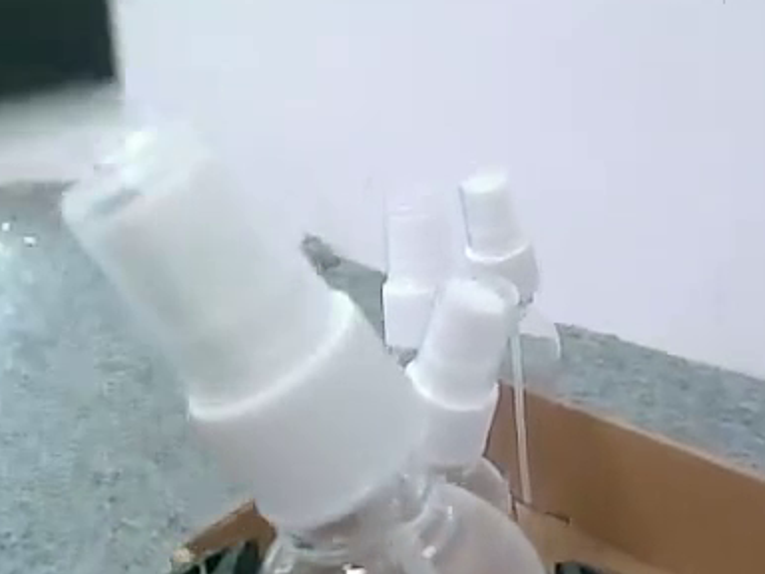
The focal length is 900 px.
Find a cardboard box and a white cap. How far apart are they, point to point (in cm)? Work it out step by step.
Cardboard box: pixel (754, 565), depth ≈ 29.8 cm
White cap: pixel (303, 407), depth ≈ 9.2 cm
Offset in the image plane ≈ 13.9 cm
Depth offset = 29.8 - 9.2 = 20.6 cm
Distance = sqrt(offset in the image plane^2 + depth offset^2) = sqrt(13.9^2 + 20.6^2) = 24.9 cm
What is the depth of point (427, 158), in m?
0.54
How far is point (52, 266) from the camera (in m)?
0.58
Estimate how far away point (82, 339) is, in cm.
49.1
